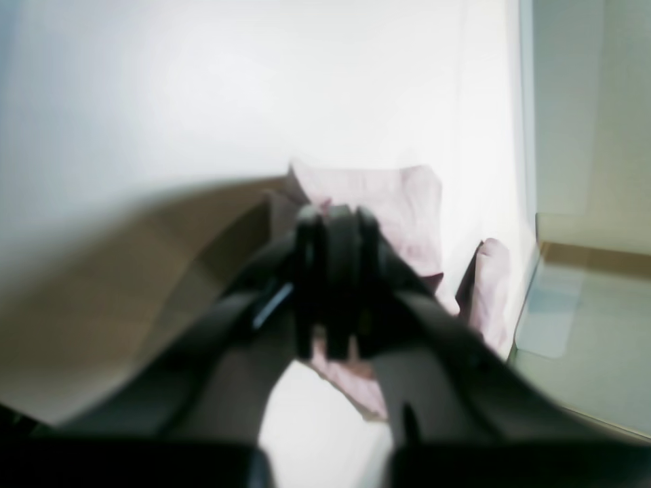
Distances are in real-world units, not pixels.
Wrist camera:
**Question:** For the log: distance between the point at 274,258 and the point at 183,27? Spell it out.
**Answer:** Sixteen centimetres.

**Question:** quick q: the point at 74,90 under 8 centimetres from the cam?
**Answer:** Nope.

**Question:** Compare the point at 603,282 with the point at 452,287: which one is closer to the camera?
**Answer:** The point at 452,287.

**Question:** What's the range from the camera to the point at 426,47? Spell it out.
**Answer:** Thirty-seven centimetres.

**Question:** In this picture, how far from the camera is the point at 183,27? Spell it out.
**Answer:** Nineteen centimetres.

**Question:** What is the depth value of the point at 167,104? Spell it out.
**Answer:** Nineteen centimetres.

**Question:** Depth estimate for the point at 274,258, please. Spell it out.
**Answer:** Ten centimetres.

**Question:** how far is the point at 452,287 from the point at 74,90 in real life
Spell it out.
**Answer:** Forty-six centimetres.

